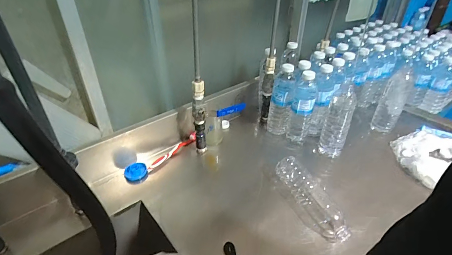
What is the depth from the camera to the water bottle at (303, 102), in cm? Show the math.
Edge pixels: (310, 70), (295, 142)
Actual size parallel to the image plane ~ 19.6 cm
Size in pixels = sqrt((310 - 295)**2 + (142 - 70)**2) = 74 px
Focal length ~ 270 px
Distance from the camera = focal length * actual size / size in pixels = 270 * 19.6 / 74 = 71.5 cm
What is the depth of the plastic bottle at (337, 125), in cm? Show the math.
Edge pixels: (350, 84), (327, 156)
Actual size parallel to the image plane ~ 19.1 cm
Size in pixels = sqrt((350 - 327)**2 + (156 - 84)**2) = 76 px
Distance from the camera = focal length * actual size / size in pixels = 270 * 19.1 / 76 = 67.9 cm
